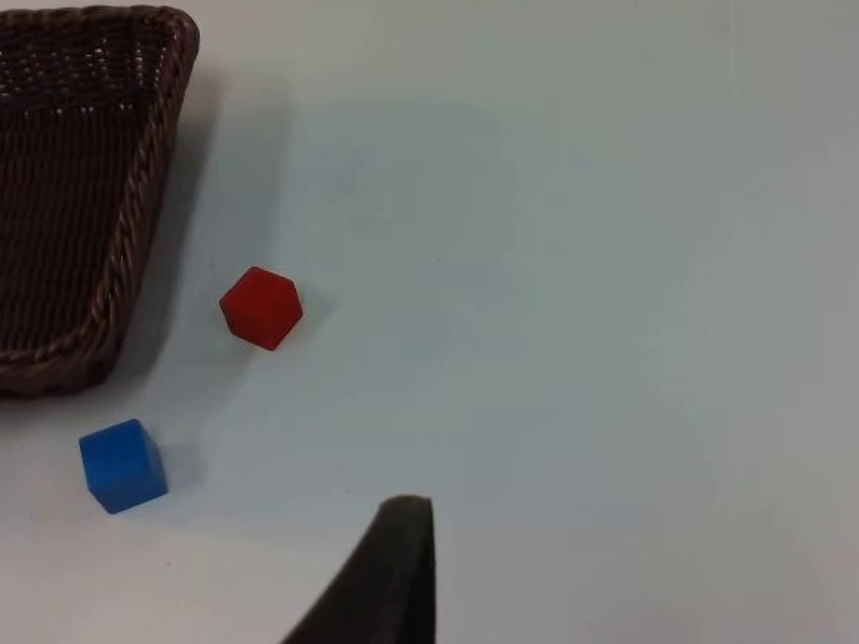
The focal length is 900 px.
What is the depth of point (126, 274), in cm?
44.9
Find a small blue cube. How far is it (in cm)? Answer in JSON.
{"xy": [123, 464], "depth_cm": 41.6}
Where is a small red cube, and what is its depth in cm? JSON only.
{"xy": [262, 308], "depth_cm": 47.9}
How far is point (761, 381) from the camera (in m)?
0.47
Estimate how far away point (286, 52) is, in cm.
67.7
